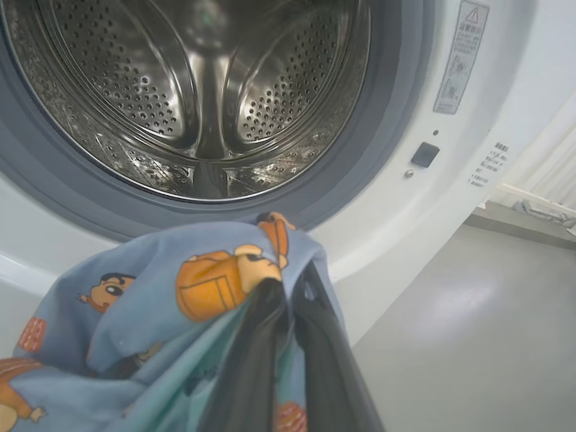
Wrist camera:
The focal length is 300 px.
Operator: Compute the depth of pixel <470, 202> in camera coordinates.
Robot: 0.303 m
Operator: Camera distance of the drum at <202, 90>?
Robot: 0.493 m
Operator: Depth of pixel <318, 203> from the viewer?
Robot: 0.287 m
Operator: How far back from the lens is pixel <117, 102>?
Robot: 0.446 m
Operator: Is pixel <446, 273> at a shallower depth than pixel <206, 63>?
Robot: Nope
